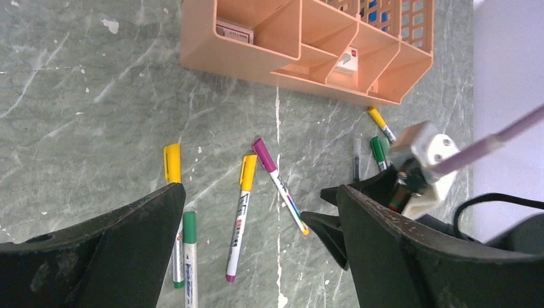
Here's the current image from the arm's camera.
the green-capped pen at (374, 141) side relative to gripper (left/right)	right
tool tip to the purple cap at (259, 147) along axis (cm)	12.8
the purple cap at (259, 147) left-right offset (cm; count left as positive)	0.9
